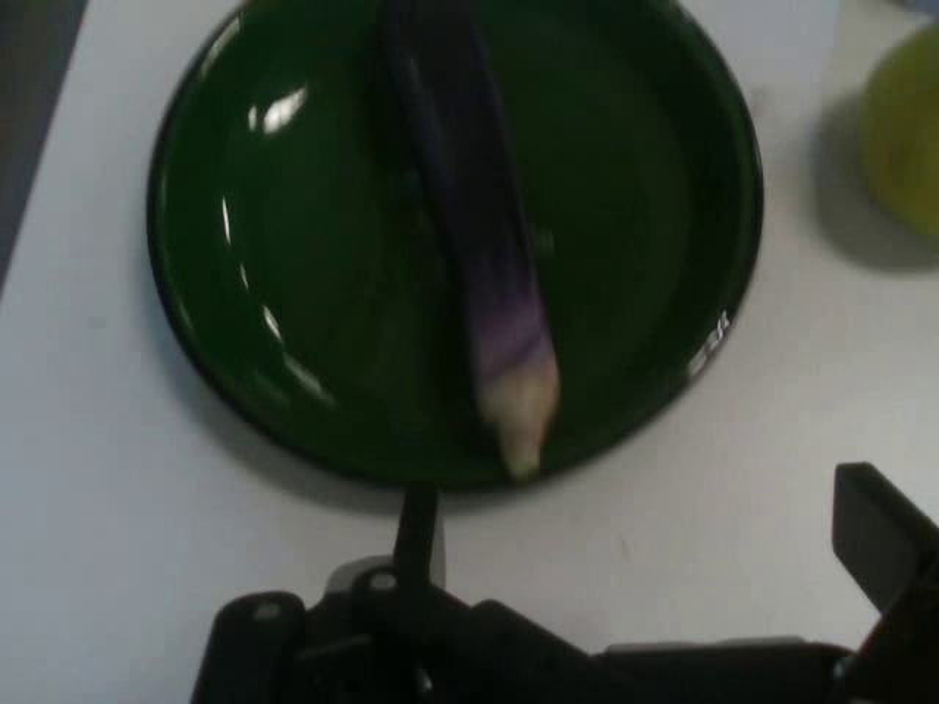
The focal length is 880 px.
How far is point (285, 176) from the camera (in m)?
0.351
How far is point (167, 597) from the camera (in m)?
0.306
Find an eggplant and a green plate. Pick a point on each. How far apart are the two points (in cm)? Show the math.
Eggplant: at (477, 250), depth: about 30.7 cm
Green plate: at (279, 295), depth: about 33.5 cm
Gap in the image plane: about 7.6 cm
Depth gap = 33.5 - 30.7 = 2.8 cm
Straight-line distance = sqrt(gap in the image plane^2 + depth gap^2) = sqrt(7.6^2 + 2.8^2) = 8.1 cm
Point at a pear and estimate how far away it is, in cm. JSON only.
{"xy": [903, 131], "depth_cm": 30.9}
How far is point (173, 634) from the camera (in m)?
0.302
